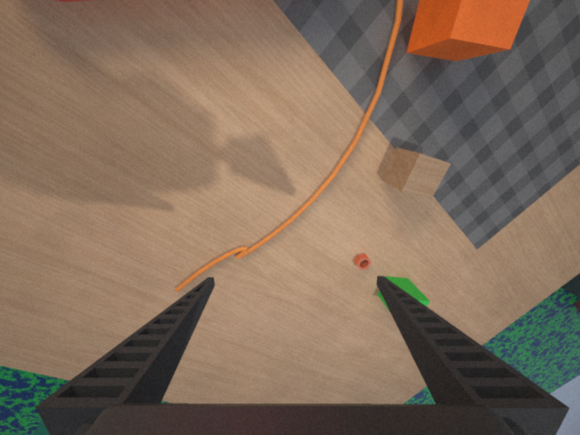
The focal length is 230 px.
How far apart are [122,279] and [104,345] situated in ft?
0.318

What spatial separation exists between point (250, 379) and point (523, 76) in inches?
18.26

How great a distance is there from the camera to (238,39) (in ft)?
0.531

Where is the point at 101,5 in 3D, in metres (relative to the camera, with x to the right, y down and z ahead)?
(-0.117, -0.132, 0.143)

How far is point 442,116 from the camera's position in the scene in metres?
0.212

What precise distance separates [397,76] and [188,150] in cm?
18.3

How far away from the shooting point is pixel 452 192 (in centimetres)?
25.0

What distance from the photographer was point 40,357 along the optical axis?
247 mm

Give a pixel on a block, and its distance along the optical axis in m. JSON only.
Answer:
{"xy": [415, 172], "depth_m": 0.194}

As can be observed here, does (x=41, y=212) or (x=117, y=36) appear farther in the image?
(x=41, y=212)

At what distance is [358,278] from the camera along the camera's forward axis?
0.280 m

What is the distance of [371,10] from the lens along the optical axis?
0.551ft

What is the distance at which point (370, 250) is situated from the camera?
10.42 inches

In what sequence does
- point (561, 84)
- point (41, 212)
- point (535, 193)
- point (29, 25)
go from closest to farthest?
1. point (29, 25)
2. point (41, 212)
3. point (561, 84)
4. point (535, 193)

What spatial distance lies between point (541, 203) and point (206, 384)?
490mm

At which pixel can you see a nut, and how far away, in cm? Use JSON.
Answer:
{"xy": [364, 263], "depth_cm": 26.8}

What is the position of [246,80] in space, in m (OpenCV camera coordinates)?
(-0.033, -0.103, 0.173)

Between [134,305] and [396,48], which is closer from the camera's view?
[396,48]

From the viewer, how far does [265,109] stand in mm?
184
